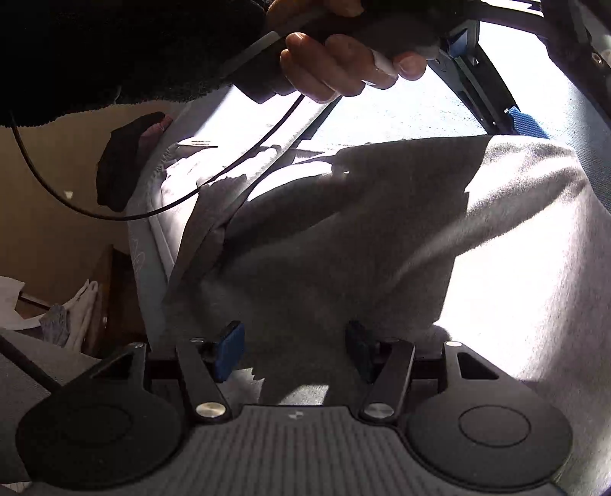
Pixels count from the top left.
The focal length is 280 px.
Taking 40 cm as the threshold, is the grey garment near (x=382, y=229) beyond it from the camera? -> no
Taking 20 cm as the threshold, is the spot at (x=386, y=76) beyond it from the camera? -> no
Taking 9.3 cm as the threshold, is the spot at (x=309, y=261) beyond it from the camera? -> yes
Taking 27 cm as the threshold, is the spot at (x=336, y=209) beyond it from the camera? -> no
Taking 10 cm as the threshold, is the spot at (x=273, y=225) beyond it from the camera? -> yes
